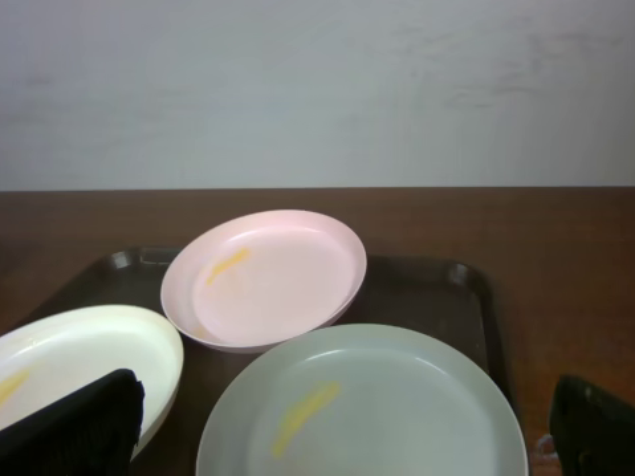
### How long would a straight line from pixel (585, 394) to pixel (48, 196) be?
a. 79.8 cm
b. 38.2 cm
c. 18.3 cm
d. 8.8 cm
a

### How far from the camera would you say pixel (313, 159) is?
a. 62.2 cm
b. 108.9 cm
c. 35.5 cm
a

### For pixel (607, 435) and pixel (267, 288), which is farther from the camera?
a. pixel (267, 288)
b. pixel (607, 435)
a

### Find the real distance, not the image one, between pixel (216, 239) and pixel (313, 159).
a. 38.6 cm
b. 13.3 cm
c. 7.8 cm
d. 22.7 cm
d

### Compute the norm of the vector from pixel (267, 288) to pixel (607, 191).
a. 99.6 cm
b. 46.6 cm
b

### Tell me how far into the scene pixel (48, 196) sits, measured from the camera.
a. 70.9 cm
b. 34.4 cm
a

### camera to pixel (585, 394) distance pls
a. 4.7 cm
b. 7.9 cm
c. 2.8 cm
b

